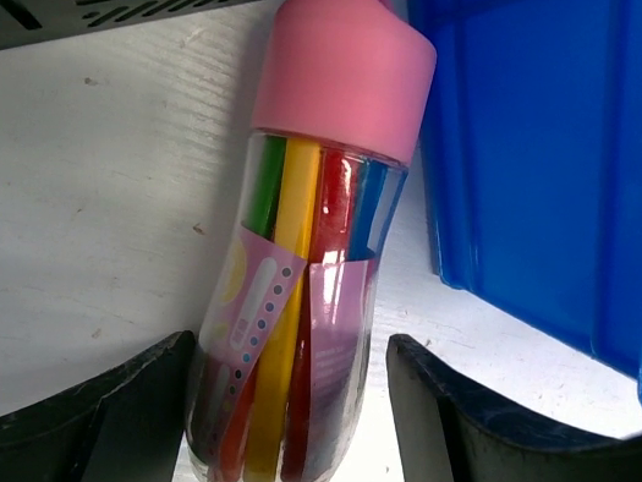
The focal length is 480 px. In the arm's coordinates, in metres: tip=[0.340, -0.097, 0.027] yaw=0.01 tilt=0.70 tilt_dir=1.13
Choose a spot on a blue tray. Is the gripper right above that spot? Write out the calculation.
Blue tray: at (566, 119)
Spot straight below the gripper: (289, 343)
Gap right in the picture: about 0.042 m
Gap up in the picture: about 0.064 m
Picture right, in the arm's axes = (cos(yaw), sin(yaw)) = (cos(0.01), sin(0.01)) = (1.000, 0.010)
Picture up, in the arm's axes = (-sin(yaw), cos(yaw)) = (-0.010, 1.000)
Move = gap right * picture right + gap up * picture up = 0.042 * (1.000, 0.010) + 0.064 * (-0.010, 1.000) = (0.041, 0.064) m
Target = tip + move = (0.340, -0.097) + (0.041, 0.064) = (0.381, -0.033) m
Length of the move = sqrt(0.041^2 + 0.064^2) = 0.076 m
Lined up (within 0.02 m)? 0.076 >= 0.02, so no
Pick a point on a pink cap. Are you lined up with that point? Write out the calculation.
Pink cap: at (346, 77)
Spot straight below the gripper: (289, 343)
Gap right in the picture: about 0.007 m
Gap up in the picture: about 0.074 m
Picture right, in the arm's axes = (cos(yaw), sin(yaw)) = (cos(0.01), sin(0.01)) = (1.000, 0.010)
Picture up, in the arm's axes = (-sin(yaw), cos(yaw)) = (-0.010, 1.000)
Move = gap right * picture right + gap up * picture up = 0.007 * (1.000, 0.010) + 0.074 * (-0.010, 1.000) = (0.006, 0.074) m
Target = tip + move = (0.340, -0.097) + (0.006, 0.074) = (0.346, -0.023) m
Length of the move = sqrt(0.006^2 + 0.074^2) = 0.074 m
Lined up (within 0.02 m)? 0.074 >= 0.02, so no
